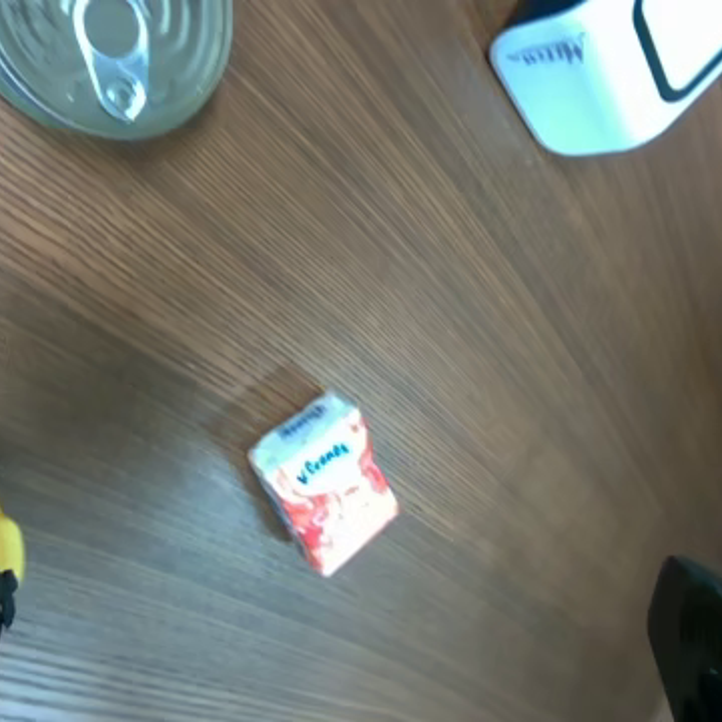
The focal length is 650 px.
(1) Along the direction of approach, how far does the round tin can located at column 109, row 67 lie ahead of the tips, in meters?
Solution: 0.136
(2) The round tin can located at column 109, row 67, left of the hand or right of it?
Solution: left
